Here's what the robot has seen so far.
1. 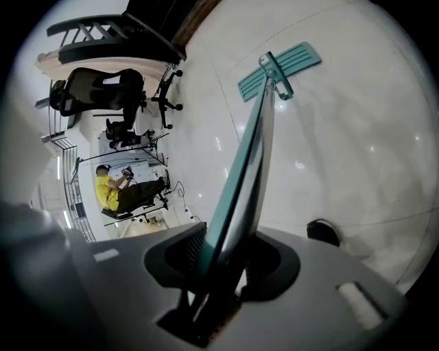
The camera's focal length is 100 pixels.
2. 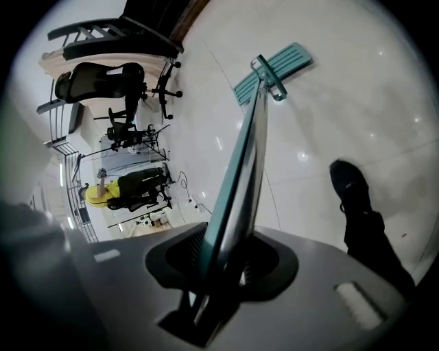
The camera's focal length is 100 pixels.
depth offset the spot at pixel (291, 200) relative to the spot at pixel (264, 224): -127 mm
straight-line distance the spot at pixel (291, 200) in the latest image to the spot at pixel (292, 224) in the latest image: 130 mm
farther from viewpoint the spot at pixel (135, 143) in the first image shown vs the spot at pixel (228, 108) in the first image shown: the spot at pixel (135, 143) in the first image shown
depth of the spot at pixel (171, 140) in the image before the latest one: 1223 mm
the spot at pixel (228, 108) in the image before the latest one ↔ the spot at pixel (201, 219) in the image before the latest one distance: 1002 mm
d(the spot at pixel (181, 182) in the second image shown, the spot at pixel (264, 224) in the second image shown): 1181 mm
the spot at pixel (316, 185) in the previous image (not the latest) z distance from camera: 271 mm
